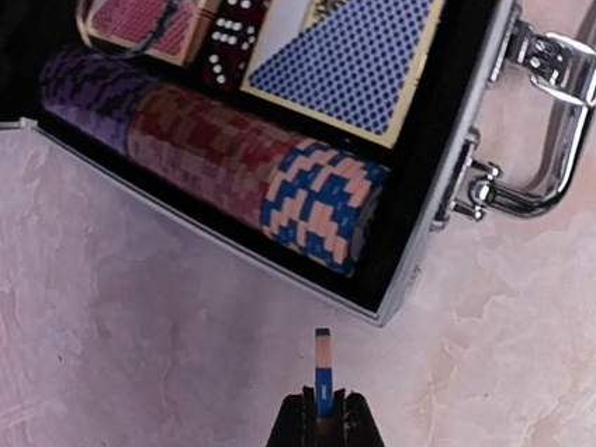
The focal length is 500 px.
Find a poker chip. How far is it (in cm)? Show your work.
Position in the image: (322, 194)
Endpoints: (301, 252), (341, 150)
Size in the image = √((341 − 301)² + (252 − 150)²) = 110 px
True size ≈ 3.6 cm
Distance from the camera = focal length × true size / size in the image = 500 × 3.6 / 110 = 16.4 cm
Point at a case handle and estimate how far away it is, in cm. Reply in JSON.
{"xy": [569, 68], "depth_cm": 15.5}
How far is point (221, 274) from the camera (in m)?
0.225
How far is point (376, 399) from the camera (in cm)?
19.5
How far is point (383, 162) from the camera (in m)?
0.169
